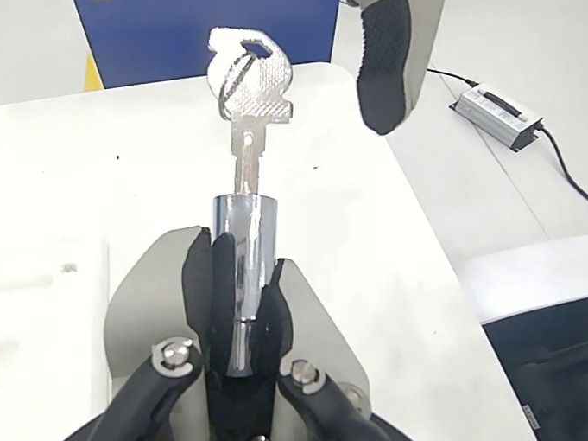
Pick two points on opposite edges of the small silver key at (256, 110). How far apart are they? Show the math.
Real size ~ 2.3 cm
Edge pixels: (219, 110), (291, 110)
Apparent size = 291 - 219 = 72 px
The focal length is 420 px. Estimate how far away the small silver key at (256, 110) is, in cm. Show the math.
Depth = focal length * real size / apparent size = 420 * 2.3 / 72 = 13.4 cm
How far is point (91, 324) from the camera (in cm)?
39.6
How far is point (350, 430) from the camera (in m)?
0.075
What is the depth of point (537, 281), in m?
0.719
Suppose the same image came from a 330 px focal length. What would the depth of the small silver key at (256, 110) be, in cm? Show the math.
Depth = focal length * real size / apparent size = 330 * 2.3 / 72 = 10.5 cm
